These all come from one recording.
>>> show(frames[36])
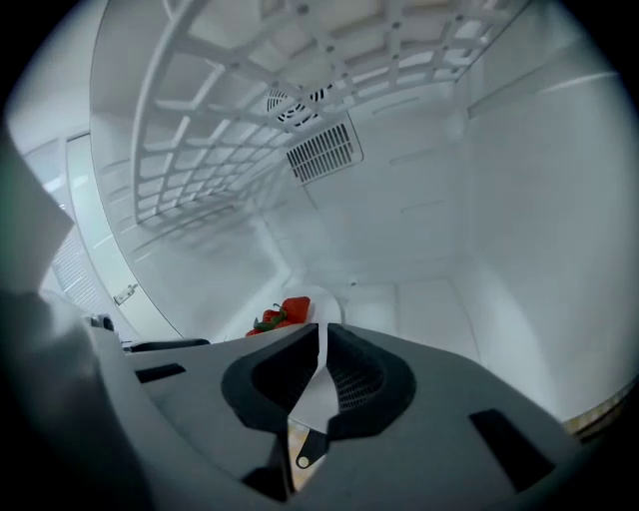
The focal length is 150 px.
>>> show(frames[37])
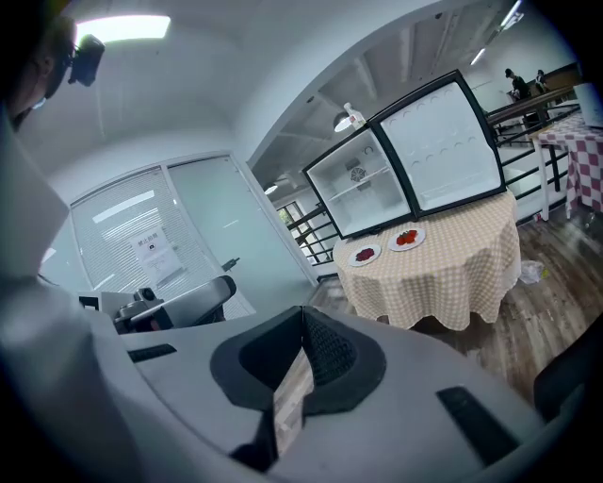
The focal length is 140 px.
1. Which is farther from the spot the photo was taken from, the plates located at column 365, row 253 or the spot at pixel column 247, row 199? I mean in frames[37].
The spot at pixel column 247, row 199 lies farther out.
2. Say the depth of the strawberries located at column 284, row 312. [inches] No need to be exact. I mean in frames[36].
It's roughly 6 inches from the lens.
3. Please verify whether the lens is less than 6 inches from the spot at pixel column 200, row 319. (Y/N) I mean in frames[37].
Y
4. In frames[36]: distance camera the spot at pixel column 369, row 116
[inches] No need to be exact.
The spot at pixel column 369, row 116 sits about 5 inches away.
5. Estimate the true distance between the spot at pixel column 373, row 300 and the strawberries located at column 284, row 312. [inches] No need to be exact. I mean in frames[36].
approx 4 inches
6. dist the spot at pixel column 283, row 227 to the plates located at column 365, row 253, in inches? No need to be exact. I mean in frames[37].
Best guess: 63 inches.
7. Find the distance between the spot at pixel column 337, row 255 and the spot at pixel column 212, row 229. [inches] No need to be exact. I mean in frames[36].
Just about 8 inches.
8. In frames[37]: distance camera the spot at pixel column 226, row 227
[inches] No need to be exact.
Estimated at 61 inches.
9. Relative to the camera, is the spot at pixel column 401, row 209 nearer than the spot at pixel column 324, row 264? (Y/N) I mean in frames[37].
Y
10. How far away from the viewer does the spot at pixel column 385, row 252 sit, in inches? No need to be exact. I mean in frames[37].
21 inches from the camera.
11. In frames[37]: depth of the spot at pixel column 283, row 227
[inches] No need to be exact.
About 82 inches from the camera.
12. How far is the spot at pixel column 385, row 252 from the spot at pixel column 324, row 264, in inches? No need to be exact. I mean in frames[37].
Best guess: 69 inches.
